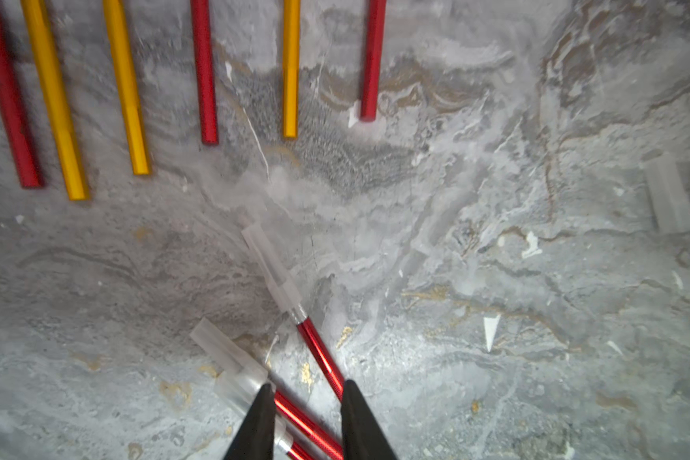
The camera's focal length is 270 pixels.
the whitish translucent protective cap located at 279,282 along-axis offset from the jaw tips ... 47 mm.
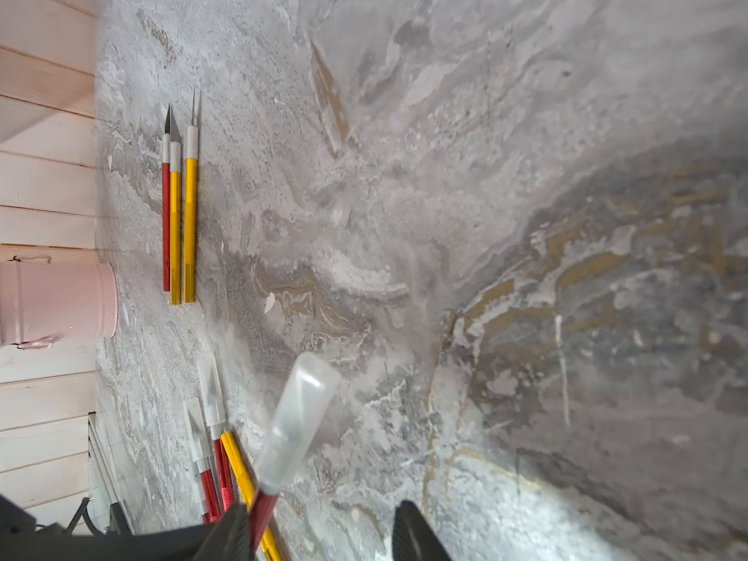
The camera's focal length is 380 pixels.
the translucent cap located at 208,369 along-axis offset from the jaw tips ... 147 mm.
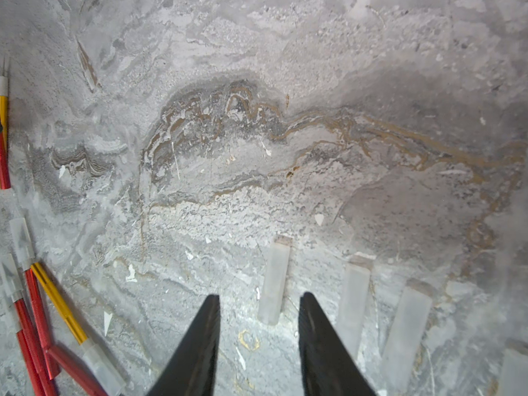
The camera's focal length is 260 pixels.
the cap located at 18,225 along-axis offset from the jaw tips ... 142 mm.
